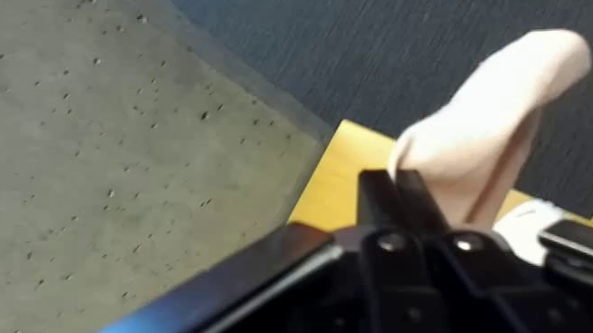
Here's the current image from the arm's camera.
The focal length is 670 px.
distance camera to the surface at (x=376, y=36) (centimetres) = 165.7
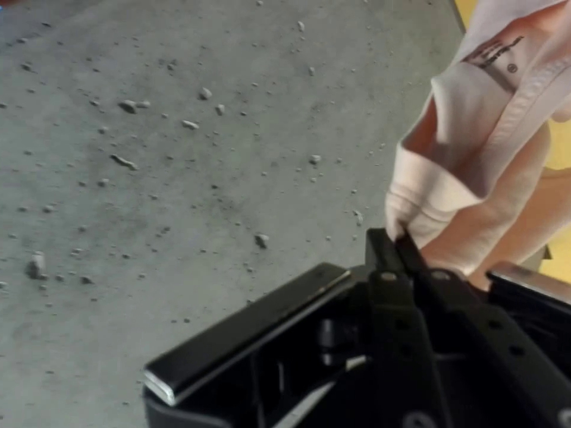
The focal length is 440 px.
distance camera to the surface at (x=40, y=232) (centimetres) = 28.2
